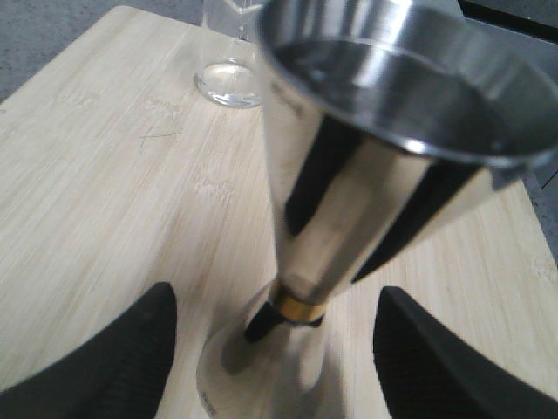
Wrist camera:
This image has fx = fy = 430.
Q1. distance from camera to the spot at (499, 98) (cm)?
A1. 7.7

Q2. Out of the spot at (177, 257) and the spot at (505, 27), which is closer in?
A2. spot at (177, 257)

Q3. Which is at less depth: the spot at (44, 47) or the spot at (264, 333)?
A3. spot at (264, 333)

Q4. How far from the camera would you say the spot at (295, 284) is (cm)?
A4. 9.3

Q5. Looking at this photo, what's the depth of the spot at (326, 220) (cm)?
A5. 6.8

